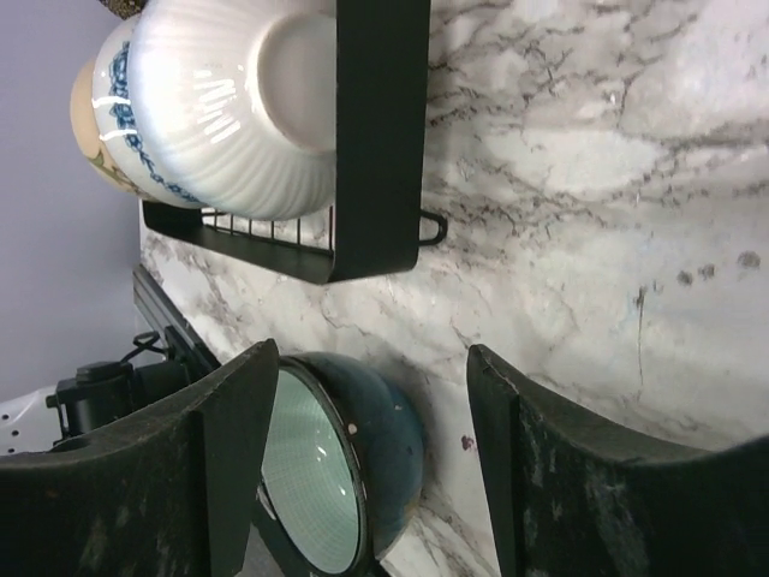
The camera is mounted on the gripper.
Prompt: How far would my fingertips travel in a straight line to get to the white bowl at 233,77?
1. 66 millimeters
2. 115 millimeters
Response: 2

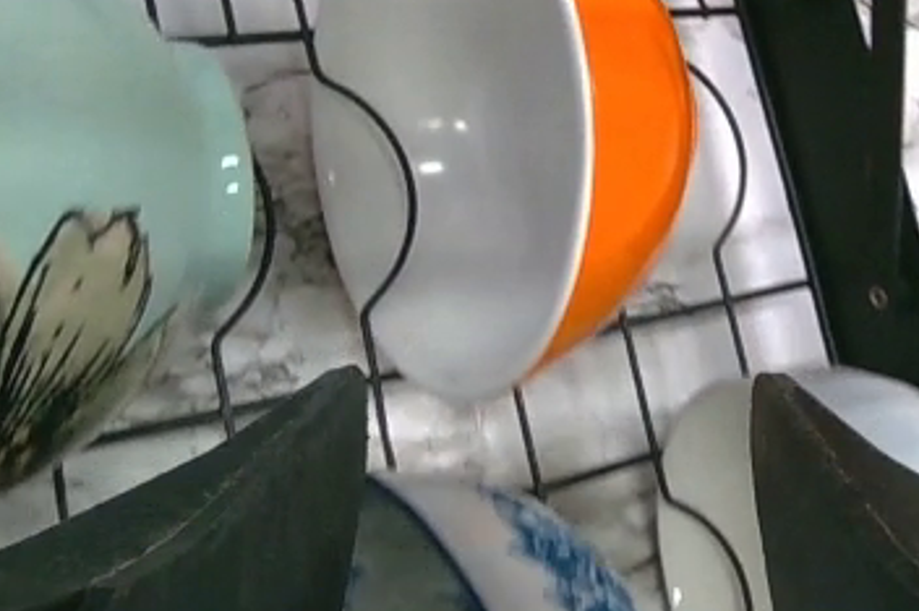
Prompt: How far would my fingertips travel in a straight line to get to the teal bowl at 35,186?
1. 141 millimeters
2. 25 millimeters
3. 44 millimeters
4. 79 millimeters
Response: 4

